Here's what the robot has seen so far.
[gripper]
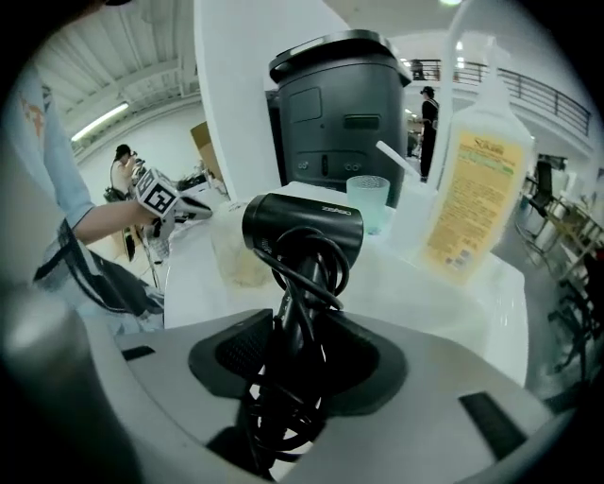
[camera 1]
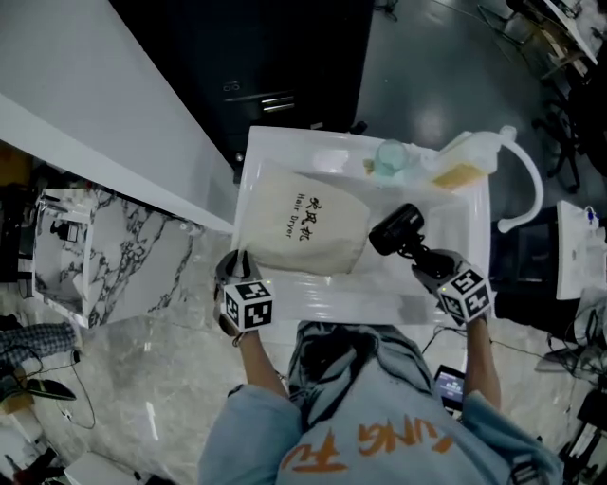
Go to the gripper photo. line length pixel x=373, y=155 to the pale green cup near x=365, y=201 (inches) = 13.0
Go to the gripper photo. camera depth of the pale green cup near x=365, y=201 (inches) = 9.3
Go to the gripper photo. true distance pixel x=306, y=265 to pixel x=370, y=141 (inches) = 20.4
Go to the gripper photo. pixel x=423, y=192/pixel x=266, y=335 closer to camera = pixel x=266, y=335
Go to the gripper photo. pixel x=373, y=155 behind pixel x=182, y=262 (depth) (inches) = 6.0
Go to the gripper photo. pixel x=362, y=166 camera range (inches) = 18.5
